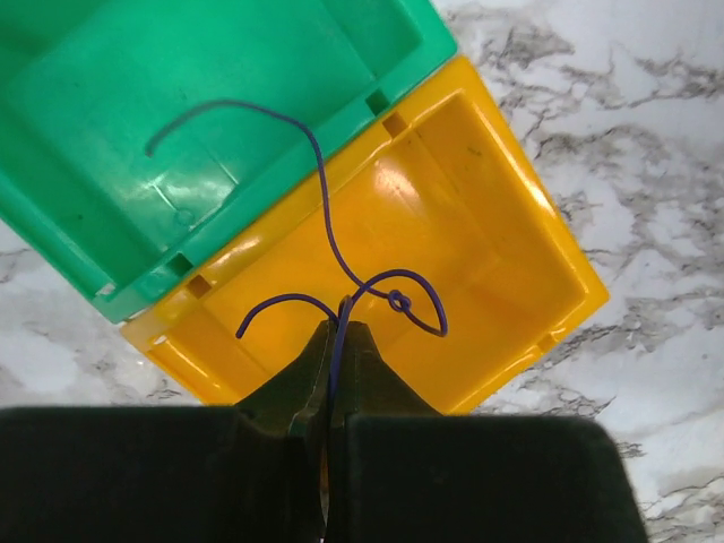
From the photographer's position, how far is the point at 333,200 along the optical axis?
0.765 feet

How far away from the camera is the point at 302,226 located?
234 millimetres

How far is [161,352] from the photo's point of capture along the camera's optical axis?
193mm

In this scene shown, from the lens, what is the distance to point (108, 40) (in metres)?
0.20

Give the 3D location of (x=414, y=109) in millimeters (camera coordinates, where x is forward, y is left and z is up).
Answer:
(154, -17, 58)

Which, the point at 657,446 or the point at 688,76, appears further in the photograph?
the point at 657,446

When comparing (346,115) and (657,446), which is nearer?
(346,115)

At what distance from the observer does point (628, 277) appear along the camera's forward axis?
0.28m

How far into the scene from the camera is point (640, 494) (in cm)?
32.7

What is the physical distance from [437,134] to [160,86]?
133 millimetres

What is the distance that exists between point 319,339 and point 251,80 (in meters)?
0.15

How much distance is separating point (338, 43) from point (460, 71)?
90mm

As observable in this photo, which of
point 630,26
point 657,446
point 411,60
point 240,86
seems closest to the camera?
point 411,60

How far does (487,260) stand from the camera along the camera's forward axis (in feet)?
0.84

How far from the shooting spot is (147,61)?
205 millimetres

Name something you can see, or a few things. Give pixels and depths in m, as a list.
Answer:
- yellow bin [498,260]: 0.254 m
- green bin [284,46]: 0.214 m

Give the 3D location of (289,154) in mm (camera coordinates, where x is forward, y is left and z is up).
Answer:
(155, 27, 43)

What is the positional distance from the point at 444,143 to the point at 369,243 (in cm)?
6.8
